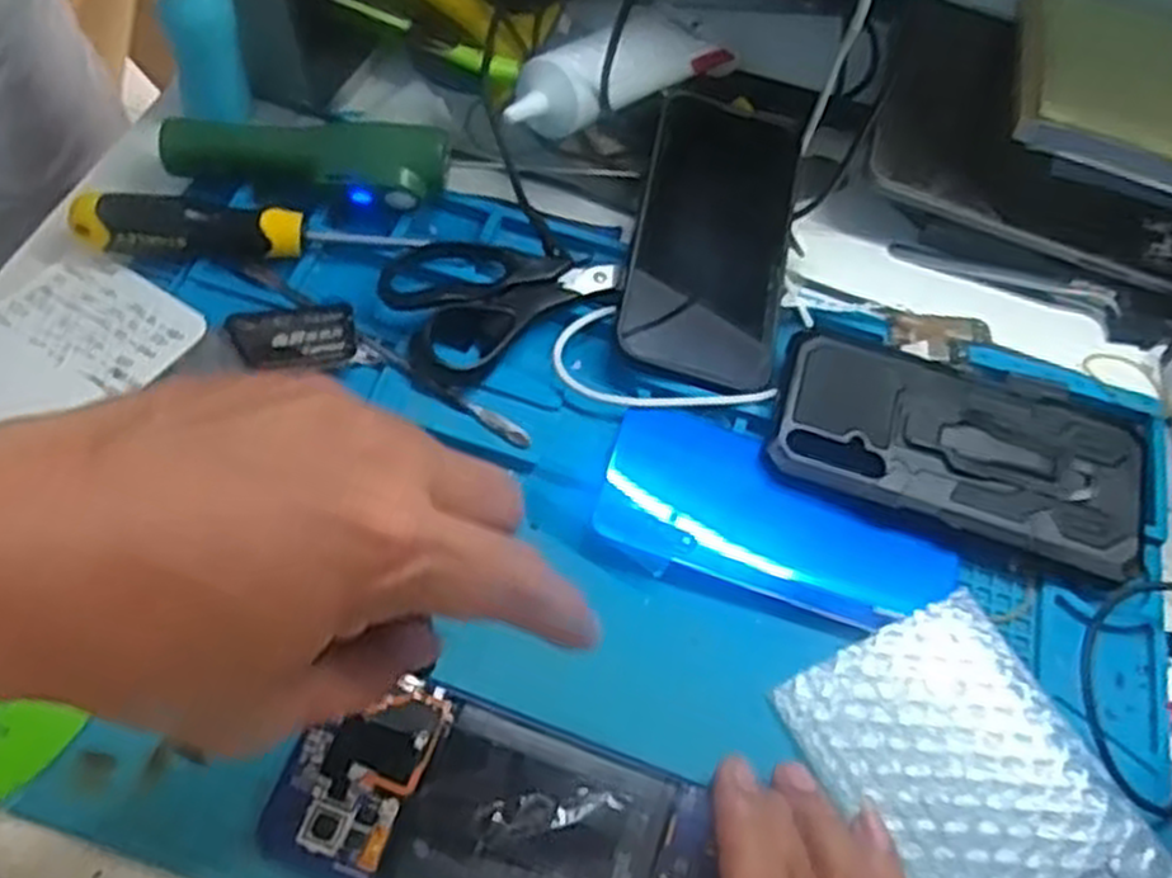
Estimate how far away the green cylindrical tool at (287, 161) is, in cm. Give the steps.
Edge pixels: (158, 147), (448, 169)
Physical span across the view ≈ 14.0 cm
Span in the image = √((448 - 158)² + (169 - 147)²) = 291 px
Focal length ≈ 1010 px
Distance from the camera = focal length × physical span / span in the image = 1010 × 14.0 / 291 = 48.6 cm
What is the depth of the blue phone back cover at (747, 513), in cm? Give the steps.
Edge pixels: (606, 466), (960, 583)
Physical span across the view ≈ 15.5 cm
Span in the image = √((960 - 606)² + (583 - 466)²) = 373 px
Distance from the camera = focal length × physical span / span in the image = 1010 × 15.5 / 373 = 42.0 cm
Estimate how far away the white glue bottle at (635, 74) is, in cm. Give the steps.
Edge pixels: (504, 120), (704, 39)
Physical span across the view ≈ 10.7 cm
Span in the image = √((704 - 504)² + (120 - 39)²) = 216 px
Distance from the camera = focal length × physical span / span in the image = 1010 × 10.7 / 216 = 50.0 cm
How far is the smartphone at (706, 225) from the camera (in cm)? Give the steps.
Edge pixels: (731, 108), (691, 381)
Physical span across the view ≈ 13.2 cm
Span in the image = √((731 - 691)² + (381 - 108)²) = 276 px
Distance from the camera = focal length × physical span / span in the image = 1010 × 13.2 / 276 = 48.3 cm
